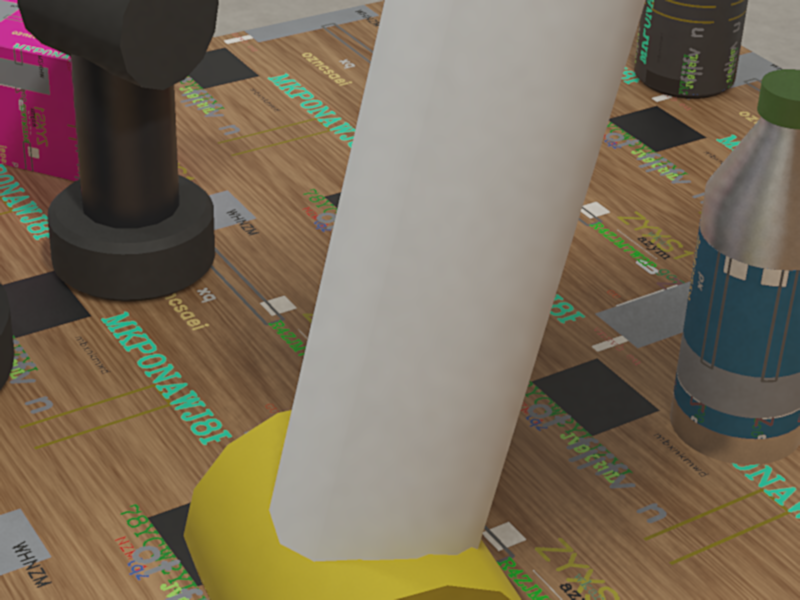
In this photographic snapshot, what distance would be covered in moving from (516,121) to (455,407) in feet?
0.276

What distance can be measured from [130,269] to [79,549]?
18.5cm

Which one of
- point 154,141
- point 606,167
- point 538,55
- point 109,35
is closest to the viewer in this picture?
point 538,55

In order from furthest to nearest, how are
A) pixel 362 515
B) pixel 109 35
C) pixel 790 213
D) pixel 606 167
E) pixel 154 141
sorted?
pixel 606 167, pixel 154 141, pixel 109 35, pixel 790 213, pixel 362 515

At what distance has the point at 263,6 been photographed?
3.219 meters

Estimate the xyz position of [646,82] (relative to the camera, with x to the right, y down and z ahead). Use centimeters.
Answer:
(15.9, -14.0, 108.0)

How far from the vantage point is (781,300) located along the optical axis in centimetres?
71.5

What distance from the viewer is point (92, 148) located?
83.0cm

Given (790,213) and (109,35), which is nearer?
(790,213)

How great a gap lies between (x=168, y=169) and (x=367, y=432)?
418mm

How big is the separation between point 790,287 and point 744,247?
1.06 inches

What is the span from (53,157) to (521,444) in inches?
13.58

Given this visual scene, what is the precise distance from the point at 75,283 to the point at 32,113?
13.6 centimetres

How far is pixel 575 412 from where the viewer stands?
794 mm

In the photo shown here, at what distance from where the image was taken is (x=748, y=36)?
3183 millimetres

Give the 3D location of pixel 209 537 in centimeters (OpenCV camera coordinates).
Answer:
(-5.9, 7.3, 51.9)

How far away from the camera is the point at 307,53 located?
1.111 meters

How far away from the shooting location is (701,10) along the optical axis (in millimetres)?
1036

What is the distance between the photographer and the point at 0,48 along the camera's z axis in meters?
0.928

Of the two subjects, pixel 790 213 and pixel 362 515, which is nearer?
pixel 362 515

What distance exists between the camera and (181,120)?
1.026m

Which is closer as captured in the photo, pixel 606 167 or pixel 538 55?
pixel 538 55

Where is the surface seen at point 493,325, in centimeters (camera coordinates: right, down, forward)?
(2.5, 0.7, 44.0)
